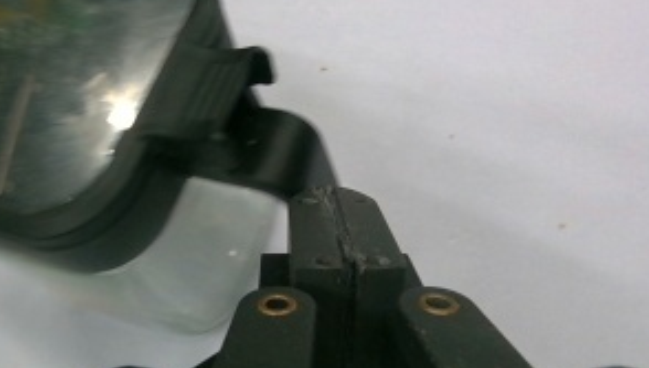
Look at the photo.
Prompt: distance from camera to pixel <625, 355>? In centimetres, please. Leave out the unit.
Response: 13.7

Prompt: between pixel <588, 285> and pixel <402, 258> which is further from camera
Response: pixel <588, 285>

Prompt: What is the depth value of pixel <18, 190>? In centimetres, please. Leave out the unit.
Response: 8.8

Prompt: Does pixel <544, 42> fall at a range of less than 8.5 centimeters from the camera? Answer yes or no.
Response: no

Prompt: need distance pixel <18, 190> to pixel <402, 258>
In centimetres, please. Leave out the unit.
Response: 7.3

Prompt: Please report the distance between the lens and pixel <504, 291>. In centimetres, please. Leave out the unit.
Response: 14.9

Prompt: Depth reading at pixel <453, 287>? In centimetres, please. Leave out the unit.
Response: 15.2

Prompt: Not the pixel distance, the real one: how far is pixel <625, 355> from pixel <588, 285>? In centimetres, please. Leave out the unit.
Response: 2.1

